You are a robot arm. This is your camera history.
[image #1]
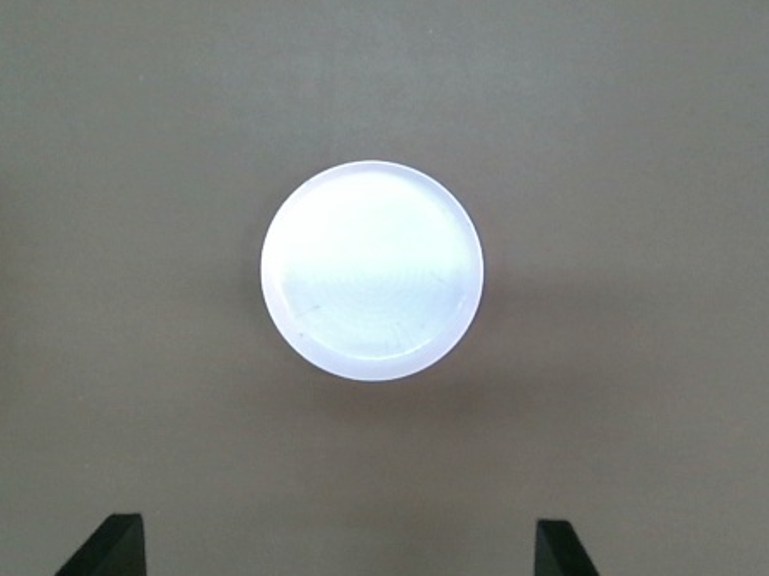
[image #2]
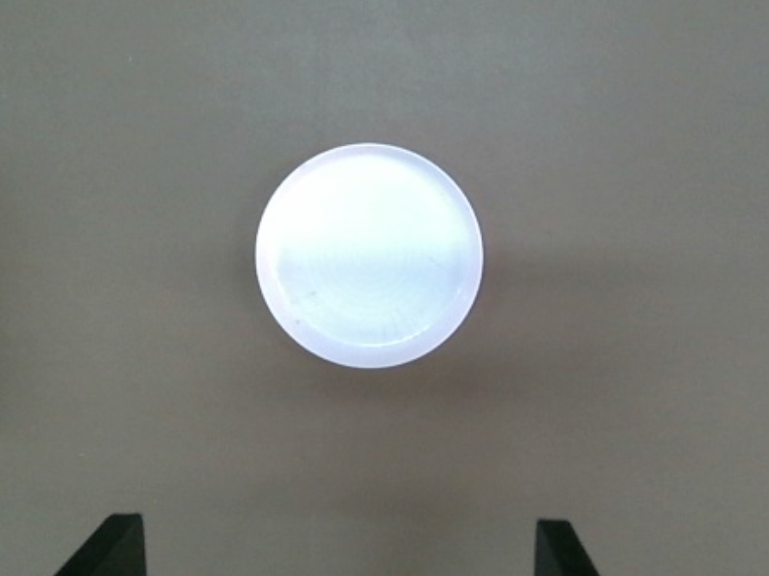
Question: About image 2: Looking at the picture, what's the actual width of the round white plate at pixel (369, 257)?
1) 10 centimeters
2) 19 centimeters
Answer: 2

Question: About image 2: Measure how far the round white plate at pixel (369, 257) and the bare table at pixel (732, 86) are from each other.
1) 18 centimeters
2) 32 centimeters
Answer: 2

